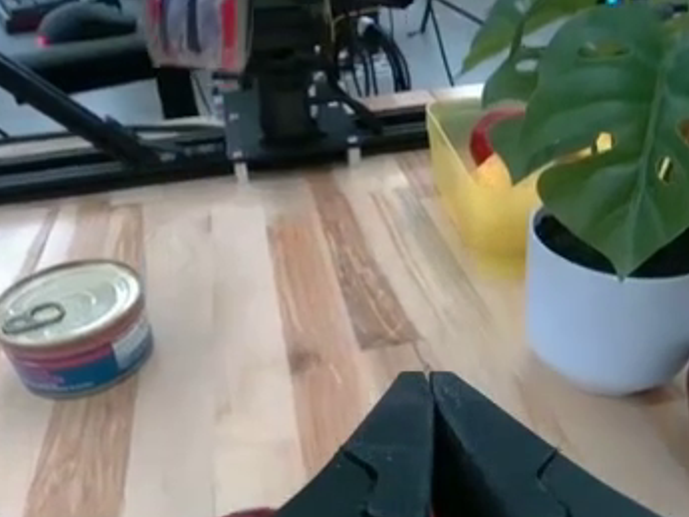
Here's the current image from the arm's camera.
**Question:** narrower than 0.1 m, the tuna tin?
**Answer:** yes

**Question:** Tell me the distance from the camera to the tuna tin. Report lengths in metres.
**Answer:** 0.368 m

